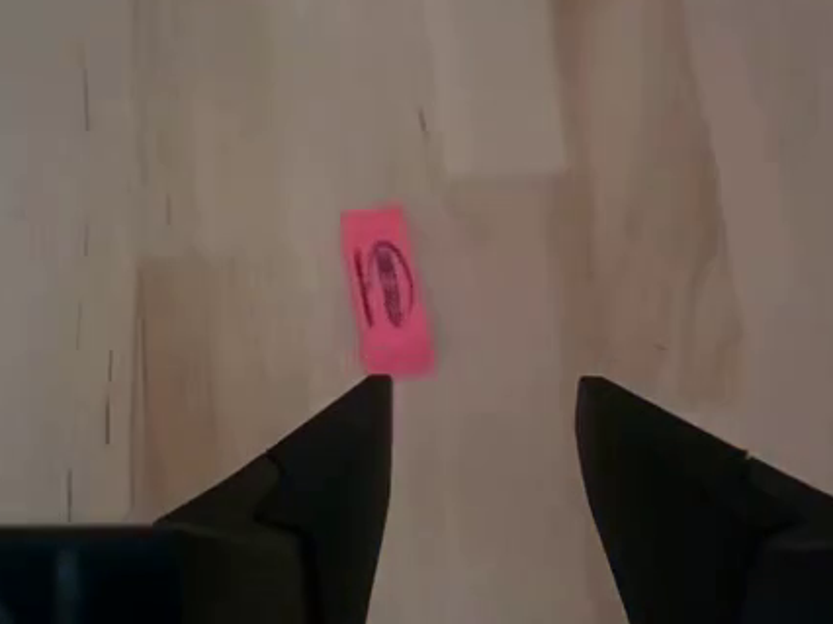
the pink eraser located at (397, 347) longest dimension (metres) = 0.052
breadth of the pink eraser located at (397, 347) (metres) = 0.021
